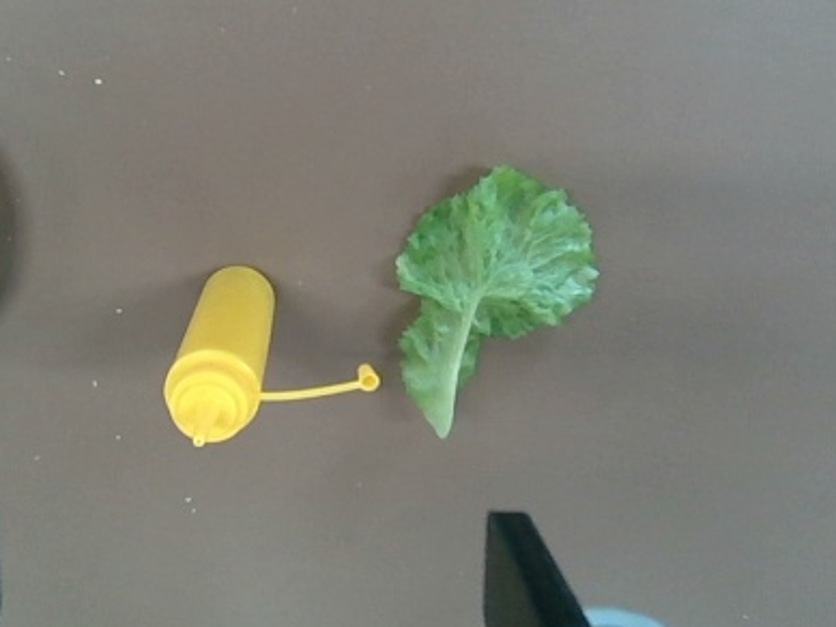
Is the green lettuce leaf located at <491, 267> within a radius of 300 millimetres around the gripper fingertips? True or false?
false

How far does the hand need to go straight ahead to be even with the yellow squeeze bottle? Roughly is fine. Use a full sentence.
The remaining forward travel before the fingers are even with the yellow squeeze bottle is 230 millimetres.

